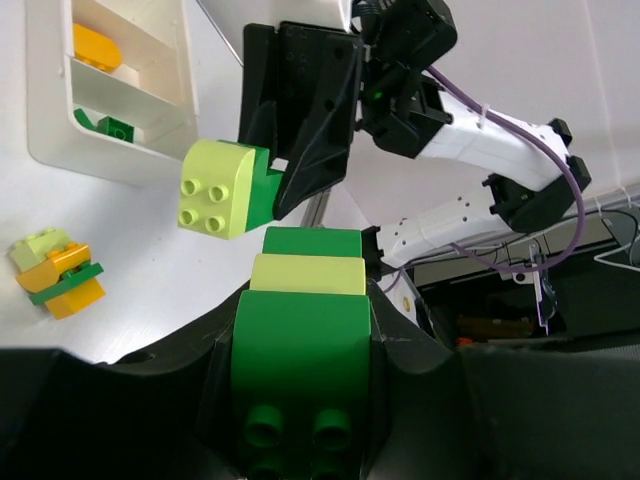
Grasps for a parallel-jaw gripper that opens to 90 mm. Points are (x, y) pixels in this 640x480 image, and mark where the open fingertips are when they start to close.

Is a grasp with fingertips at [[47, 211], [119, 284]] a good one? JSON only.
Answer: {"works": false, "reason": "slips"}

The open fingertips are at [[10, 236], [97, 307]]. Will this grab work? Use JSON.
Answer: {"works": true}

